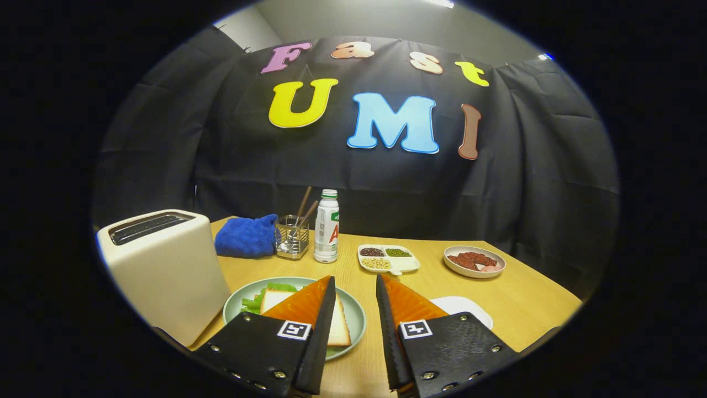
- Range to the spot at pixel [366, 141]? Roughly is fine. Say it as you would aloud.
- six hundred sixty-seven millimetres
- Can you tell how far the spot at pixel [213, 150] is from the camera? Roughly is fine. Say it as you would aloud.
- six hundred sixty-five millimetres
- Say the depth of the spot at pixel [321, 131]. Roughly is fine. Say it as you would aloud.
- six hundred sixty-nine millimetres
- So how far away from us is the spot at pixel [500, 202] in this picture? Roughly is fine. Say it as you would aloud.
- six hundred seventy-six millimetres
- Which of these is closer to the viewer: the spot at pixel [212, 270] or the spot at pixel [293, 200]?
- the spot at pixel [212, 270]
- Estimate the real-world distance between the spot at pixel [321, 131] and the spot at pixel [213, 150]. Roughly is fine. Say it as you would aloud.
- six hundred one millimetres
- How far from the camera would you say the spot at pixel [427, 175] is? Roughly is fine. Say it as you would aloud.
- six hundred seventy-nine millimetres
